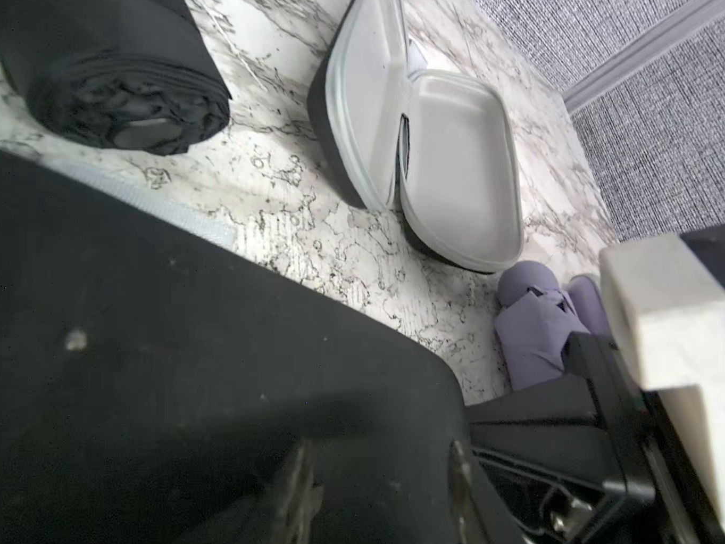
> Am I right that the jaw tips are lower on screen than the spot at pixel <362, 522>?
no
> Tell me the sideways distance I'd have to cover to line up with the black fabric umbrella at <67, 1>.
0.085 m to the left
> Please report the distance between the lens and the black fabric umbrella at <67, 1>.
approx. 0.100 m
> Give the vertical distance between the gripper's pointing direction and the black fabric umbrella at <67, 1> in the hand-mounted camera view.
0.102 m up
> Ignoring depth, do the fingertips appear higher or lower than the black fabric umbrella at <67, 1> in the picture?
lower
